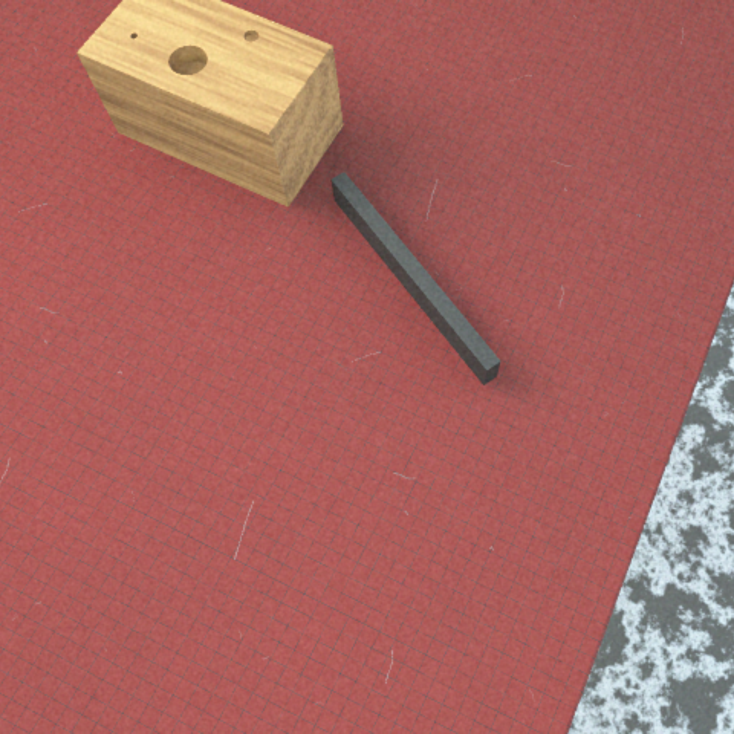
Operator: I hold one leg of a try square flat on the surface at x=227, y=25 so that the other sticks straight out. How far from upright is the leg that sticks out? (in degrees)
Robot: About 0°
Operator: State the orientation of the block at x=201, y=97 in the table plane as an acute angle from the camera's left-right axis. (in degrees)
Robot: About 28°
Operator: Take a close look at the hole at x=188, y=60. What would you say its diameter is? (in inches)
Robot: About 0.8 inches
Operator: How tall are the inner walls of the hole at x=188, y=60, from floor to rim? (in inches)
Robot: About 0.5 inches
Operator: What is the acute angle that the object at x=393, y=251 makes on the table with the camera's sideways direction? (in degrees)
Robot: About 56°
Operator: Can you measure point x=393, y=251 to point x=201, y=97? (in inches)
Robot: About 5.1 inches
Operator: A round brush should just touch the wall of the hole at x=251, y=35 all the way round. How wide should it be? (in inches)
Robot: About 0.3 inches
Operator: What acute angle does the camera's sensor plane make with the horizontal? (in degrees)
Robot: About 23°
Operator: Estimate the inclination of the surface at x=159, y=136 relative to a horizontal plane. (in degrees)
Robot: About 90°
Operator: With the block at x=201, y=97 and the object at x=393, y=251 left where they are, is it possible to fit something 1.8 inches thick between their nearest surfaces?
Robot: Nope
